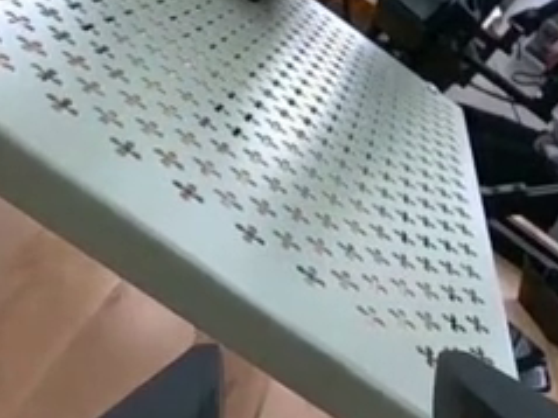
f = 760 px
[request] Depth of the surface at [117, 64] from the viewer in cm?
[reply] Relative to the camera, the surface at [117, 64] sits at a depth of 19.1 cm.
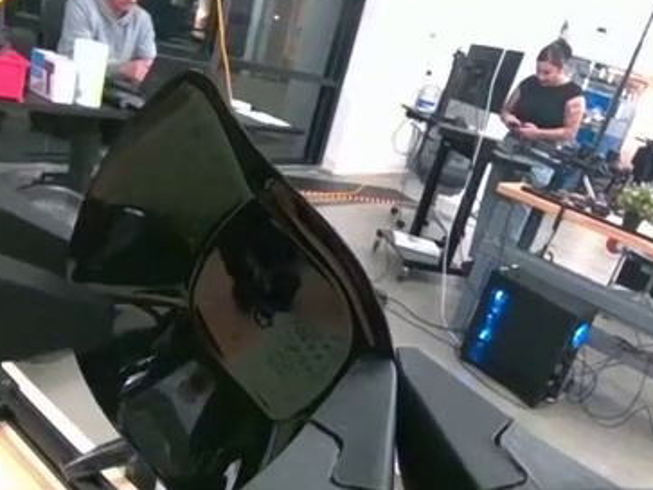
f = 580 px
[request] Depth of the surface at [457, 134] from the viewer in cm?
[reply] Relative to the camera, the surface at [457, 134] sits at a depth of 330.5 cm.
